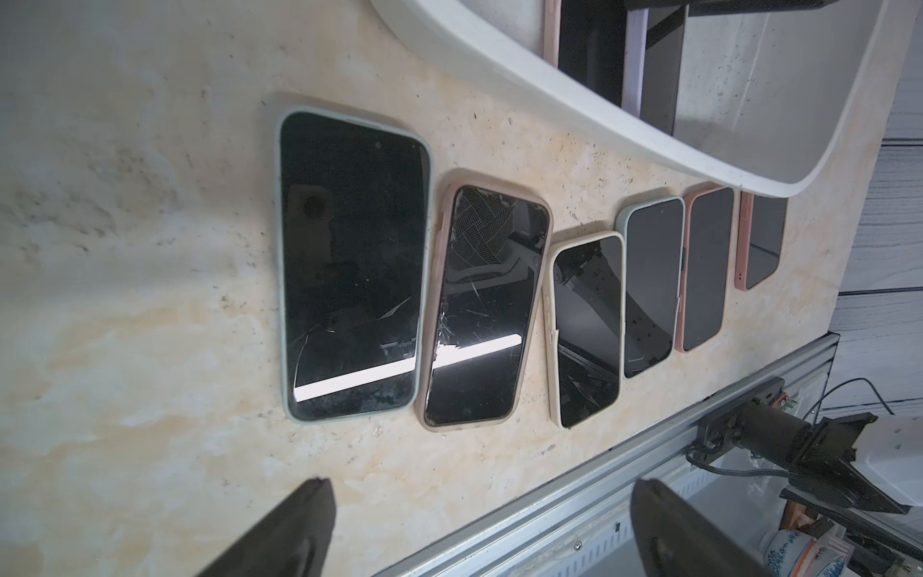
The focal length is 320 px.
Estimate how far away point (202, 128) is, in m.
0.136
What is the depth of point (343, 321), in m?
0.176
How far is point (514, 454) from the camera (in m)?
0.269
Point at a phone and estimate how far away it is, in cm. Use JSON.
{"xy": [649, 223], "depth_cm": 26.4}
